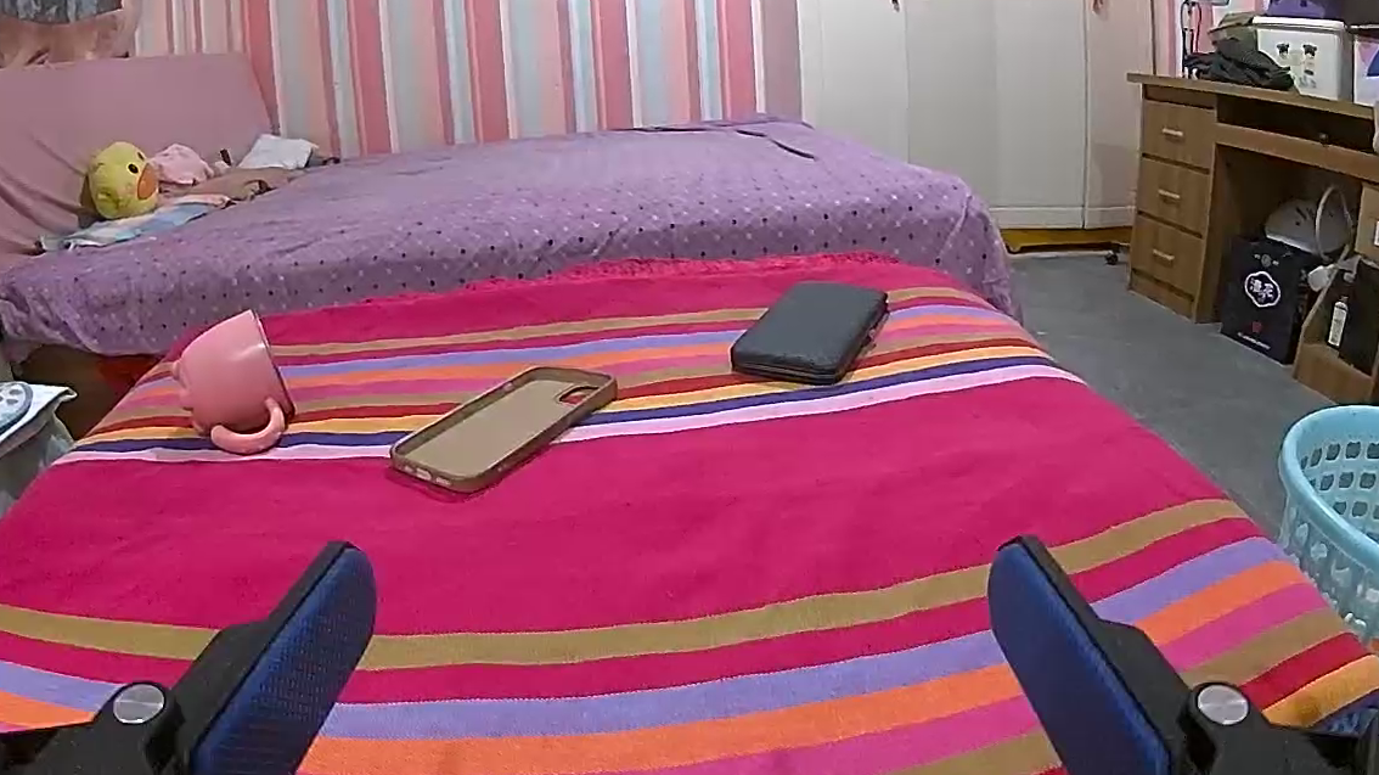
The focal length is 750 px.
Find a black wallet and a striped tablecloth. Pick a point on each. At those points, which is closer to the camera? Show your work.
Black wallet: pixel (809, 329), depth ≈ 52.9 cm
Striped tablecloth: pixel (628, 573), depth ≈ 31.1 cm
Compare the depths: 31.1 < 52.9
Closer: striped tablecloth
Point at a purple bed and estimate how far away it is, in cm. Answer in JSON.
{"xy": [496, 220], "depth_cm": 125.1}
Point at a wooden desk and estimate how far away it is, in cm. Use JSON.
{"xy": [1250, 184], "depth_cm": 174.1}
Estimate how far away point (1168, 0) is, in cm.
237.1
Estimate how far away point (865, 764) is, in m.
0.210
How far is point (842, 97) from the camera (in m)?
2.503
